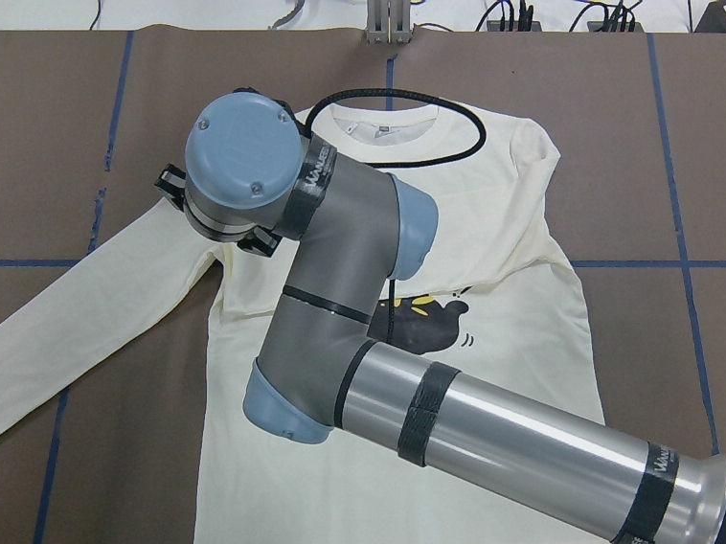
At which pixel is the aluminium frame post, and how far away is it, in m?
(388, 21), 0.989 m
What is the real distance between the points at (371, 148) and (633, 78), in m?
0.421
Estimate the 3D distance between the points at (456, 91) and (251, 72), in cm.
31.3
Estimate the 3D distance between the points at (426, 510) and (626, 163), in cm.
57.5
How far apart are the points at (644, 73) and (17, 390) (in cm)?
98.5
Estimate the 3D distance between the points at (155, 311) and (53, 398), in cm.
16.1
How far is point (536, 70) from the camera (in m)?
1.025
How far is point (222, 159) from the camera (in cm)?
44.9
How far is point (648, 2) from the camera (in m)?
1.207
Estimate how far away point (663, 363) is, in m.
0.857
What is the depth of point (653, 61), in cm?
102.6
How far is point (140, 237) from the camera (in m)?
0.905
